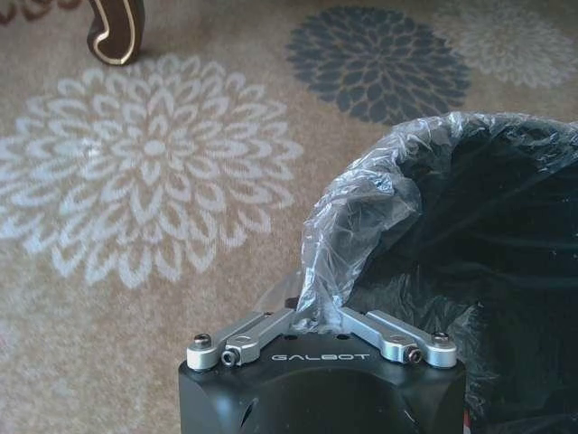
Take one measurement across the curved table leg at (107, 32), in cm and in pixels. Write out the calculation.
Actual size ≈ 8.7 cm
Opposite edges: (88, 32), (142, 32)
Size in the image = 142 - 88 = 54 px
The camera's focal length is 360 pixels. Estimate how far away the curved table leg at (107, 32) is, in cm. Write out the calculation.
Depth = focal length * actual size / size in the image = 360 * 8.7 / 54 = 58.0 cm
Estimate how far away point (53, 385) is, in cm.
37.6
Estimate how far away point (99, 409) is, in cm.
37.0
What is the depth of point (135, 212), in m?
0.49
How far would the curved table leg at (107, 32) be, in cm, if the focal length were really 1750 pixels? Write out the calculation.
Depth = focal length * actual size / size in the image = 1750 * 8.7 / 54 = 281.9 cm
